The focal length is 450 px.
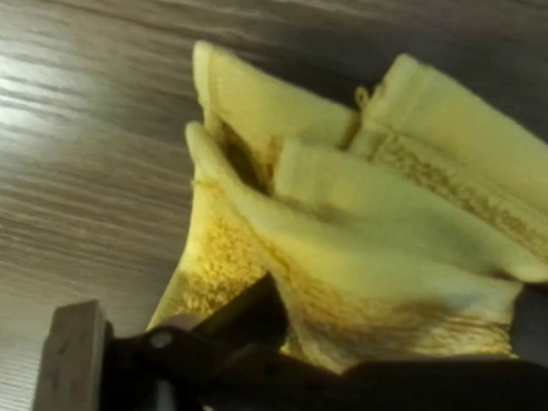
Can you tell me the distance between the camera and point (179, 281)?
14.3 centimetres

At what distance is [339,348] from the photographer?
140mm

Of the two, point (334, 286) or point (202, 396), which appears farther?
point (334, 286)

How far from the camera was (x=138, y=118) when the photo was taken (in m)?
0.125

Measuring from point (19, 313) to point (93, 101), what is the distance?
0.296ft

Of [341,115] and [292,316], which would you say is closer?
[341,115]

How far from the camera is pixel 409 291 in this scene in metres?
0.126

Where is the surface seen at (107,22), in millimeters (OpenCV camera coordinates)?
(-41, -45, 115)

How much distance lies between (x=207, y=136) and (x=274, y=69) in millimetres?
25

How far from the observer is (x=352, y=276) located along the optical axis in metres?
0.127

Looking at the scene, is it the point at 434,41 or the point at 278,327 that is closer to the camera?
the point at 434,41

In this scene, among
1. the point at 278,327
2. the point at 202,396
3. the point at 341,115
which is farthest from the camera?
the point at 278,327

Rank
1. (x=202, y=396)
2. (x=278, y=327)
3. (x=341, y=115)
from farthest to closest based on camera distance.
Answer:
(x=278, y=327), (x=341, y=115), (x=202, y=396)

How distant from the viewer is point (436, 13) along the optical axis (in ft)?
0.323

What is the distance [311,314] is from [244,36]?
0.267ft

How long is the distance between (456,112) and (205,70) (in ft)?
0.203

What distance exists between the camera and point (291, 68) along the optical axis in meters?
0.111

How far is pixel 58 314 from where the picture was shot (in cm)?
11.1

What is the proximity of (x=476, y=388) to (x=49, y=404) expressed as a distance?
0.255 feet

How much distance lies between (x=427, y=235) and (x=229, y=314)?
0.057 meters

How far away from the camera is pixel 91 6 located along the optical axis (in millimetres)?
114

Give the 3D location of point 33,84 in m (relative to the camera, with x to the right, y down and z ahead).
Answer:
(-0.065, -0.033, 0.127)

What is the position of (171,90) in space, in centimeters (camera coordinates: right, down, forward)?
(-2.6, -3.0, 12.0)
